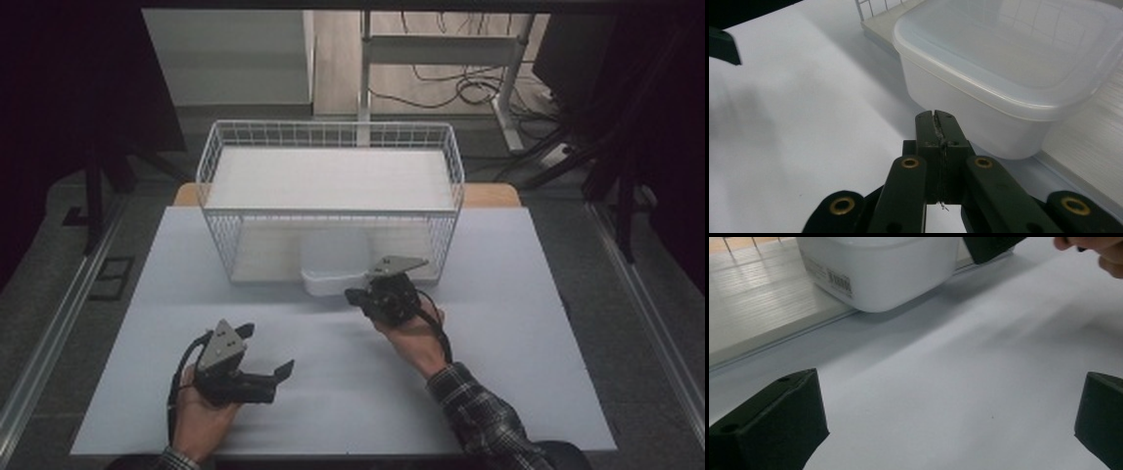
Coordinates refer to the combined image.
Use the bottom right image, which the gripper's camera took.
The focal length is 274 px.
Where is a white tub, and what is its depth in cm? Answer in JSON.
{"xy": [882, 269], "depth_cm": 19.7}
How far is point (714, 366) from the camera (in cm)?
18.9
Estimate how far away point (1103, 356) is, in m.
0.232
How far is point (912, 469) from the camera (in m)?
0.153
